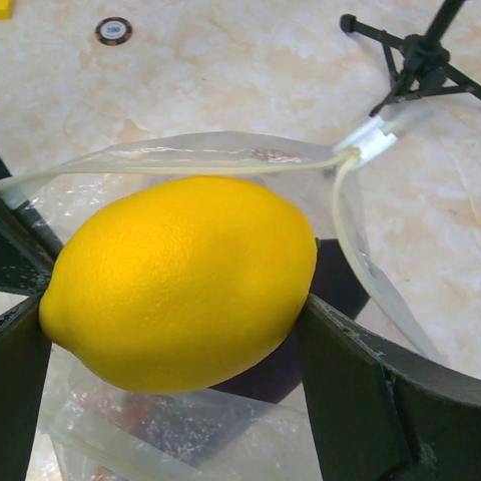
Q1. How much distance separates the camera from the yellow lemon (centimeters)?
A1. 11 cm

